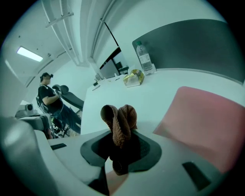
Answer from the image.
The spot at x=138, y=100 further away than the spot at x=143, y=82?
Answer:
No.
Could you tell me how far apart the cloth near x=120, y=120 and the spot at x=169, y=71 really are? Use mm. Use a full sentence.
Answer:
The cloth near x=120, y=120 and the spot at x=169, y=71 sit about 393 mm from each other.
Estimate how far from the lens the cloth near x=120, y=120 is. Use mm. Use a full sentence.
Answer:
From the viewpoint of this photo, the cloth near x=120, y=120 is 80 mm away.
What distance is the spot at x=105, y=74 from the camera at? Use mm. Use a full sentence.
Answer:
From the look of it, the spot at x=105, y=74 is 1160 mm from the camera.
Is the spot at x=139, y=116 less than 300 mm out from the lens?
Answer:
Yes.
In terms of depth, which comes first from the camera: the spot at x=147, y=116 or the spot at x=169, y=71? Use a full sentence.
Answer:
Between the spot at x=147, y=116 and the spot at x=169, y=71, the one more in the foreground is the spot at x=147, y=116.
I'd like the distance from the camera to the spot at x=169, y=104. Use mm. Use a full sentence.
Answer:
The distance from the camera to the spot at x=169, y=104 is 137 mm.
